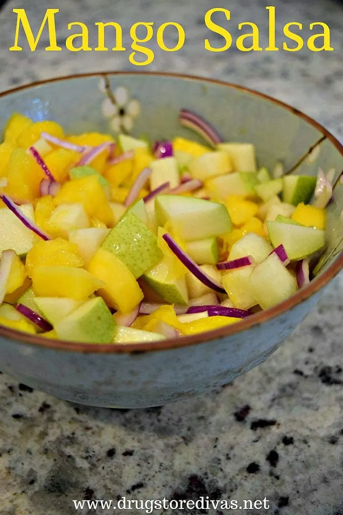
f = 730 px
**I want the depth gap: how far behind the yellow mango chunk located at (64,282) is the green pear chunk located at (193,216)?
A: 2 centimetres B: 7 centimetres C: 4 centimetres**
C

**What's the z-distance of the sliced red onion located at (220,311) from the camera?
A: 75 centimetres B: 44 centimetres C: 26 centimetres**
C

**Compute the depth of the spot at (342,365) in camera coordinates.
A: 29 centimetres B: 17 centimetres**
A

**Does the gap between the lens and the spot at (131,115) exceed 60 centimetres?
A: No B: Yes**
A

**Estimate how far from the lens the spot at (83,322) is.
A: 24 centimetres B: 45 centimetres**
A

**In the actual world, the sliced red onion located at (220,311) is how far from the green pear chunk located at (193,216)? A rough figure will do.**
4 centimetres

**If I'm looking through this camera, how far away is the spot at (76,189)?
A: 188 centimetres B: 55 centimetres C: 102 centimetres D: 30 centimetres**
D

